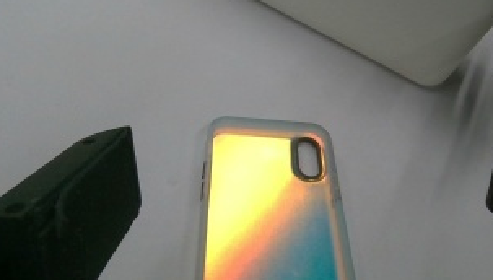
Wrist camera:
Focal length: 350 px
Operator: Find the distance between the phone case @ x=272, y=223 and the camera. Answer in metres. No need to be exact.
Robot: 0.18 m
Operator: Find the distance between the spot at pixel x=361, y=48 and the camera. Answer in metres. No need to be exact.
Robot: 0.28 m
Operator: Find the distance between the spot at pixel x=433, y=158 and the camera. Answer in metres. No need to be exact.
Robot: 0.23 m
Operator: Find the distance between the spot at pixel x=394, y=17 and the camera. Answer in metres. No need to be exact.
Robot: 0.24 m
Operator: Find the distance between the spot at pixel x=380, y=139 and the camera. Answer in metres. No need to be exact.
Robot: 0.23 m
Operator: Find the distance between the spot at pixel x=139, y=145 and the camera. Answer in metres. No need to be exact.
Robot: 0.20 m
